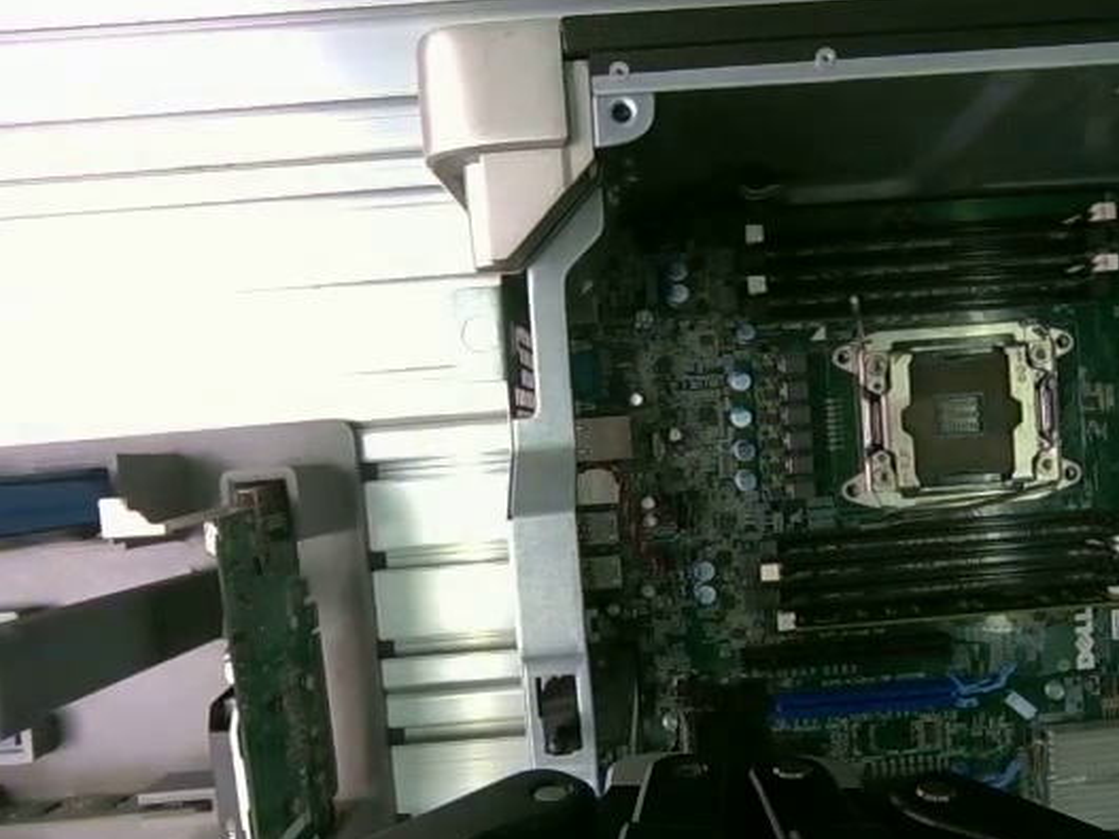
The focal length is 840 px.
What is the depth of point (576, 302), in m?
0.233
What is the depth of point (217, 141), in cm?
36.2
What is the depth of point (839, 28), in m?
0.199
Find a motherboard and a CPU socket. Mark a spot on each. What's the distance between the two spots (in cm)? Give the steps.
Motherboard: at (935, 466), depth ≈ 35.0 cm
CPU socket: at (958, 398), depth ≈ 34.9 cm
Difference across the image ≈ 3.0 cm
Depth difference = 35.0 - 34.9 = 0.1 cm
Total distance = √(difference across the image² + depth difference²) = √(3.0² + 0.1²) = 3.0 cm
